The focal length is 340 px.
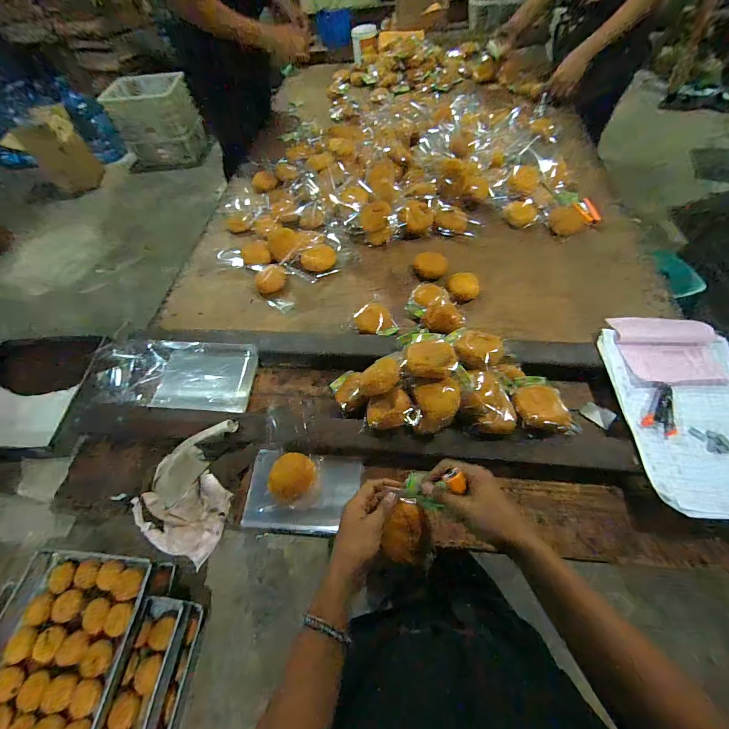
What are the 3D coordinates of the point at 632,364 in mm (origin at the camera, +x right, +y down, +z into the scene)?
(488, 0, 625)

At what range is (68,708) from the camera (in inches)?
34.21

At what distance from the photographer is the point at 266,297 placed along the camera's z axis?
2.699 feet

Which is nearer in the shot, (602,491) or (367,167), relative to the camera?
(602,491)

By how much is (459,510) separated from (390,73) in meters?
1.670

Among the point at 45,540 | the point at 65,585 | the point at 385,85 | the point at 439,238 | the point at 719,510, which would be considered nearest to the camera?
the point at 719,510

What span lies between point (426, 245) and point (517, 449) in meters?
0.575

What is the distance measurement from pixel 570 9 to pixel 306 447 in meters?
1.674

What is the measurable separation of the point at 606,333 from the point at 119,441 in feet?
3.143

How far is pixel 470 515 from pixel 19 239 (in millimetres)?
2877

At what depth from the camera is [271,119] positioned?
1.425 m

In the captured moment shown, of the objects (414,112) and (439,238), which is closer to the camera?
(439,238)

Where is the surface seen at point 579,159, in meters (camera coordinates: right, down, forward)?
(0.671, -0.641, 1.075)

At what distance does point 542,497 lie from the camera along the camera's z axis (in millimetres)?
555

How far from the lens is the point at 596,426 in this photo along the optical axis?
24.18 inches

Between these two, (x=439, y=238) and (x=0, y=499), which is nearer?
(x=439, y=238)

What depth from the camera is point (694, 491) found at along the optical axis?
20.12 inches

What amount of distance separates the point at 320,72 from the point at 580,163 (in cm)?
116.0

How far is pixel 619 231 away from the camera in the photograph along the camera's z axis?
34.13 inches

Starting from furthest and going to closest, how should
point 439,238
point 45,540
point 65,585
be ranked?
1. point 45,540
2. point 65,585
3. point 439,238

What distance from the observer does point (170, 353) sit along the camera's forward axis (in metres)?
0.678

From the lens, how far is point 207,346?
0.686m

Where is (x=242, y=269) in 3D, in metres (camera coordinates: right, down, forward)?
(-0.312, -0.243, 0.877)
